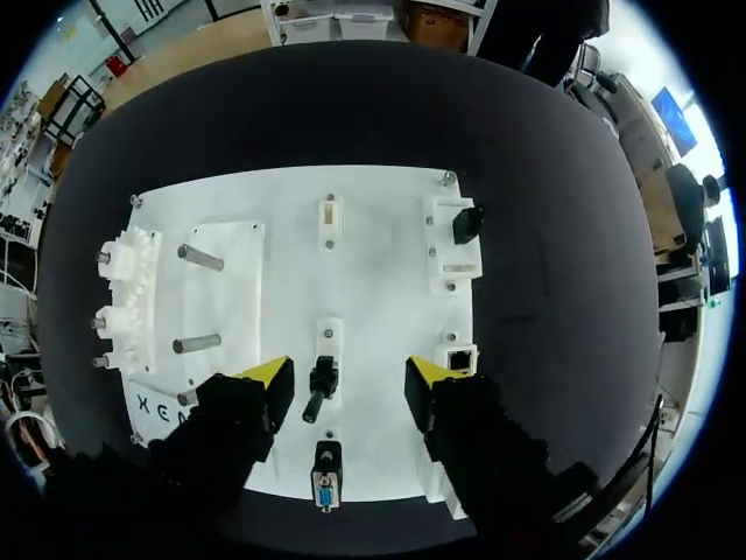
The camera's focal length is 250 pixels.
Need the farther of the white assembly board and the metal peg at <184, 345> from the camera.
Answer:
The white assembly board
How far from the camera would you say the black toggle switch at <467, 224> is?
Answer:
Roughly 116 millimetres
